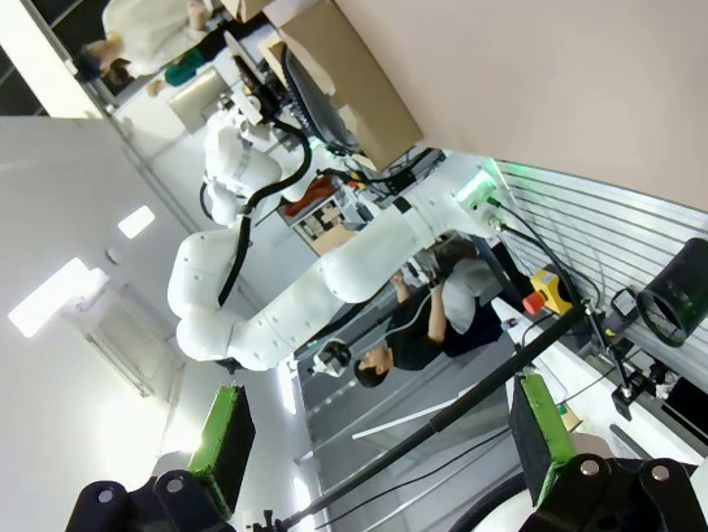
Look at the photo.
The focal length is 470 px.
<question>Is distance camera to the surface at (609, 416) smaller than 2 feet?</question>
<answer>no</answer>
<question>Is distance camera to the surface at (108, 412) smaller than 4 feet?</question>
<answer>no</answer>
<question>Is distance camera to the surface at (72, 324) smaller than 6.1 feet?</question>
<answer>no</answer>
<question>Is distance camera to the surface at (3, 306) smaller than 10 feet?</question>
<answer>yes</answer>
